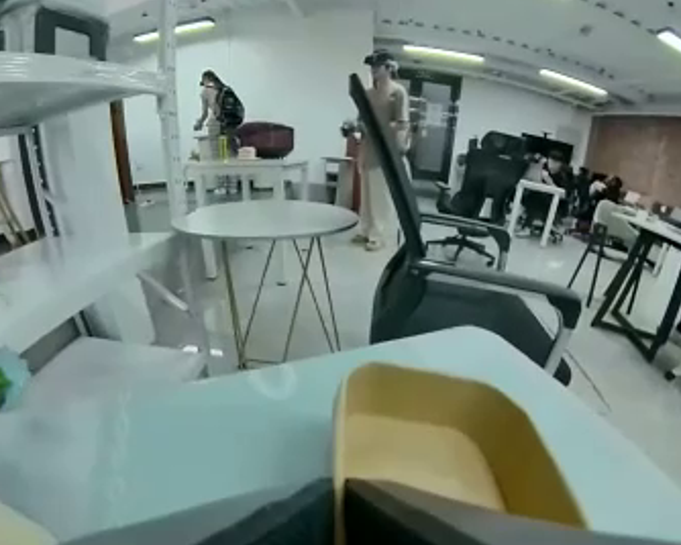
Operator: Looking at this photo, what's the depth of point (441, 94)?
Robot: 502 centimetres
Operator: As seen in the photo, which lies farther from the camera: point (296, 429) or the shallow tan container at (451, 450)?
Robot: point (296, 429)
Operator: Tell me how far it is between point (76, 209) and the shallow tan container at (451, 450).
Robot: 130 centimetres
